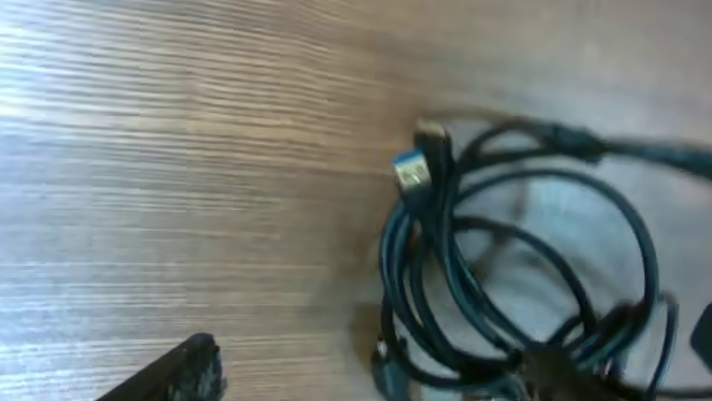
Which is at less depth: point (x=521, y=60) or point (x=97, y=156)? point (x=97, y=156)
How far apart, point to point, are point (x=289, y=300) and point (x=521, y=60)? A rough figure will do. approximately 16 cm
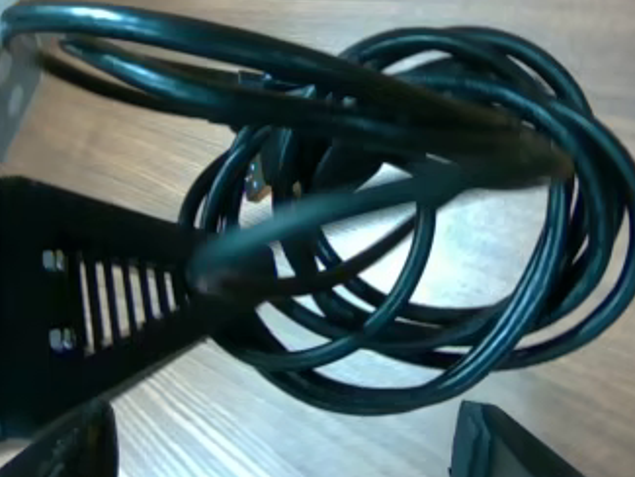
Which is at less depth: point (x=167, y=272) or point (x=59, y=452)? point (x=59, y=452)
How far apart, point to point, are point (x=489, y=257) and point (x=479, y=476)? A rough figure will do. approximately 30 cm
